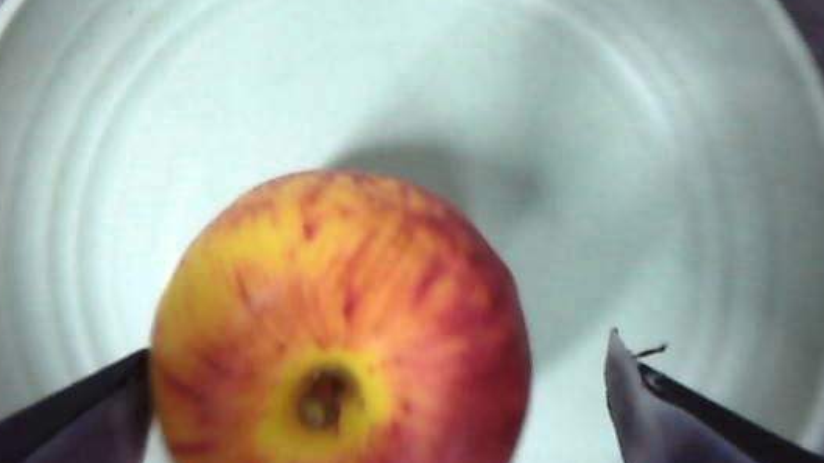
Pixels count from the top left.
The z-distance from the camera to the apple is 10 cm.
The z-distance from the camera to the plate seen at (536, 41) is 17 cm.
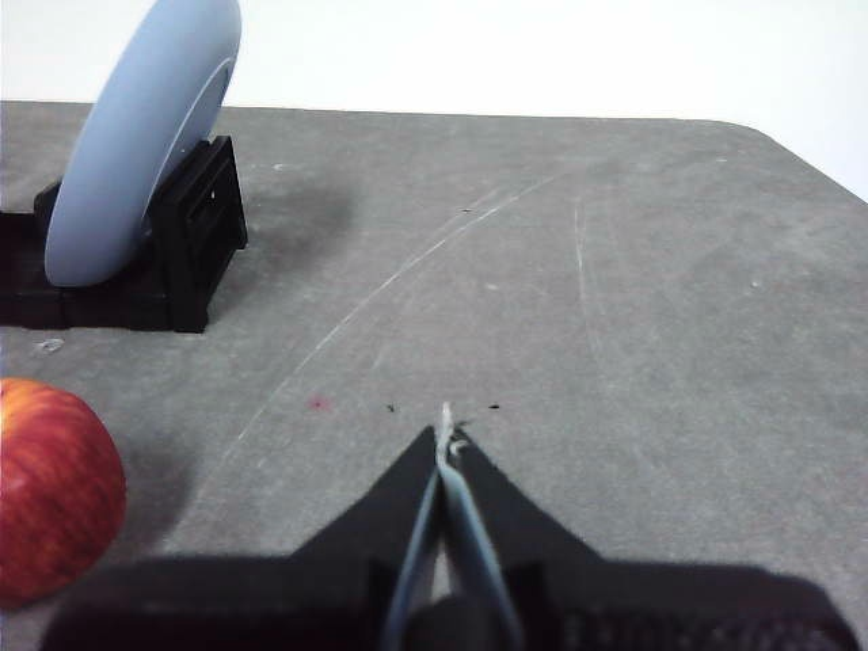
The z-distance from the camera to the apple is 19 cm.
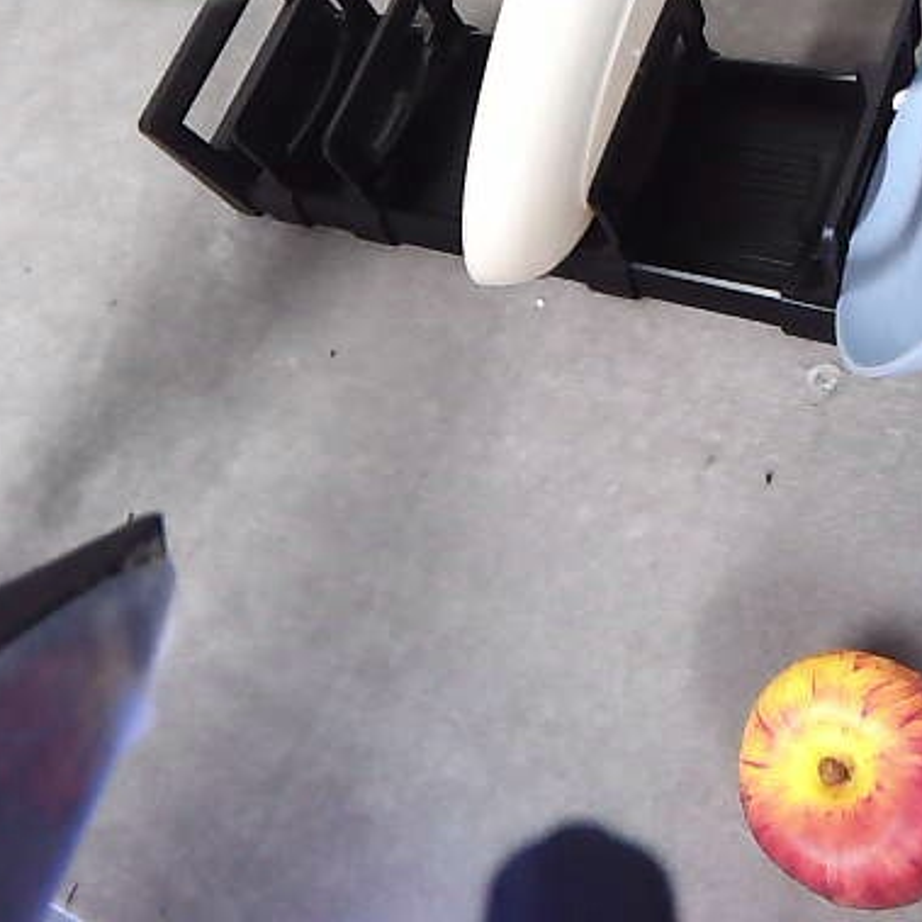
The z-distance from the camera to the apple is 6 cm.
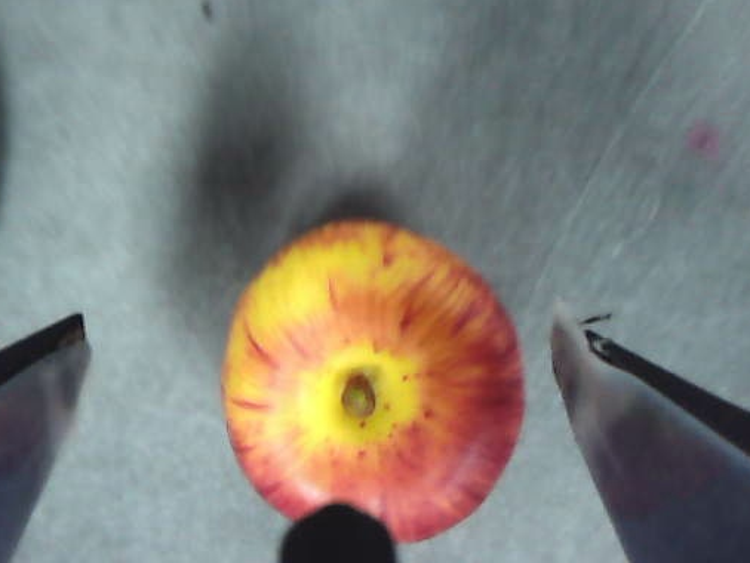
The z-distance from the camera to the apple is 14 cm.
